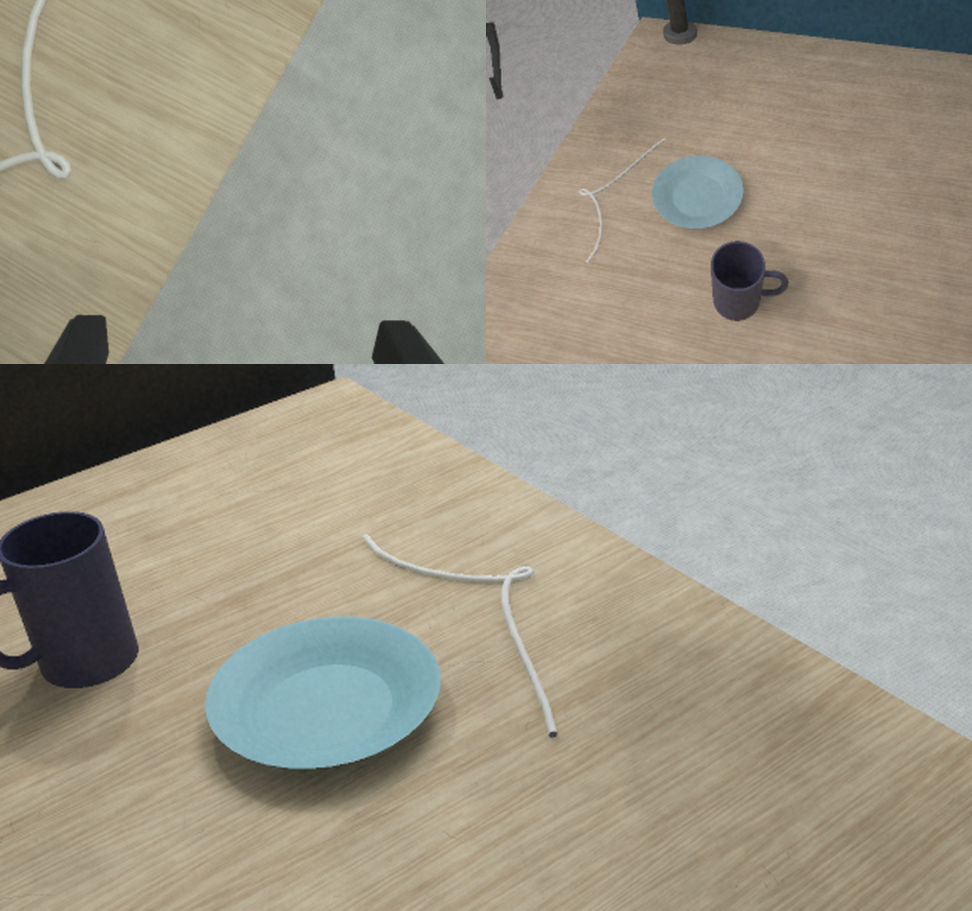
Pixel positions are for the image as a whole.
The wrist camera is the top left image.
Out of the spot at pixel [83, 305] and the spot at pixel [469, 89], the one further from the camera is the spot at pixel [469, 89].
Out of the spot at pixel [227, 265] and the spot at pixel [54, 64], the one further from the camera is the spot at pixel [227, 265].
The camera sees the spot at pixel [106, 75] at a depth of 11.6 in.
The spot at pixel [177, 60] sits 11.9 in from the camera.
The spot at pixel [81, 127] appears at a camera distance of 11.5 in.
